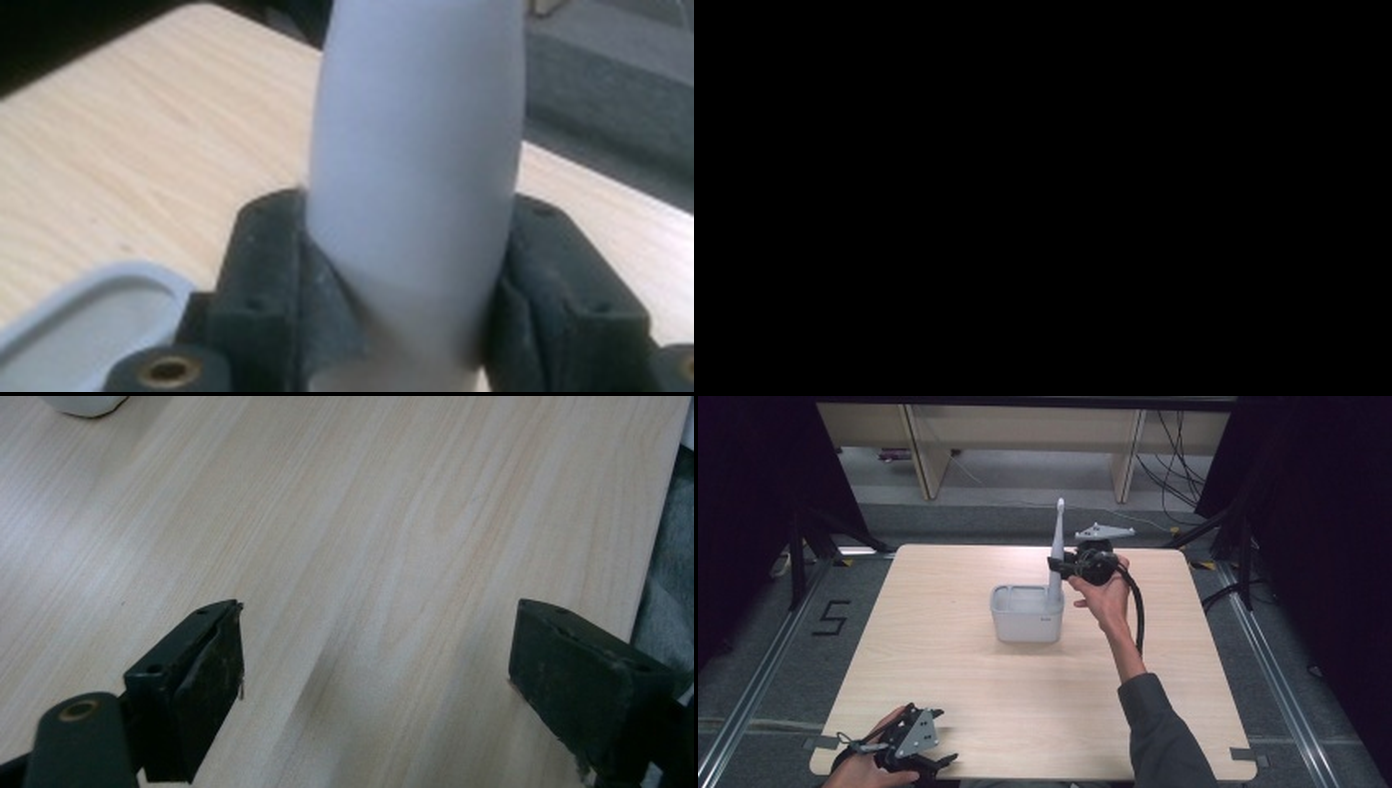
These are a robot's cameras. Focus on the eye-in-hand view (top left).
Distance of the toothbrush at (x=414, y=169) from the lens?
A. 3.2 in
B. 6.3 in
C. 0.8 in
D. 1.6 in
A.

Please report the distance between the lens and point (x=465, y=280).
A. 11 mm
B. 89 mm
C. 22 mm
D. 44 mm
B.

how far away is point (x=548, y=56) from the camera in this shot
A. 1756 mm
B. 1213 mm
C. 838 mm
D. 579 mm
A.

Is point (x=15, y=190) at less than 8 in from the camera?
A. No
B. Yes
A.

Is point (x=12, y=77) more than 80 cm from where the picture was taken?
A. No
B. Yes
B.

